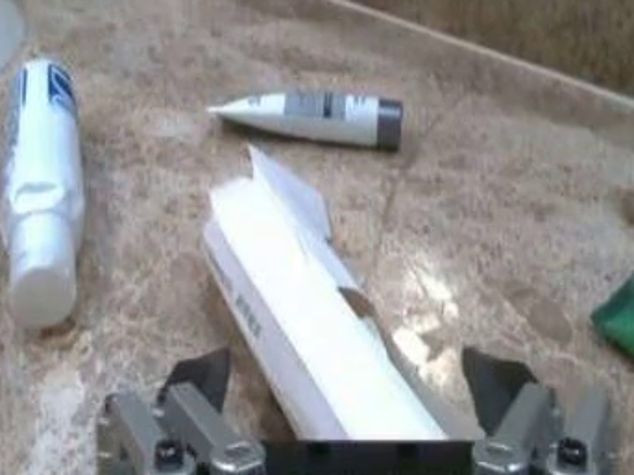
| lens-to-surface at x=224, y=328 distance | 27 cm |
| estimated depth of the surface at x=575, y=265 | 31 cm |
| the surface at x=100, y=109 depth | 38 cm |
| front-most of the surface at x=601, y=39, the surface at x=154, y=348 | the surface at x=154, y=348 |
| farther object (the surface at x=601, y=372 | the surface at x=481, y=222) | the surface at x=481, y=222 |
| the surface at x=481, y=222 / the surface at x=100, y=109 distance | 24 cm |
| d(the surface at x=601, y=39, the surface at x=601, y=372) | 20 cm |
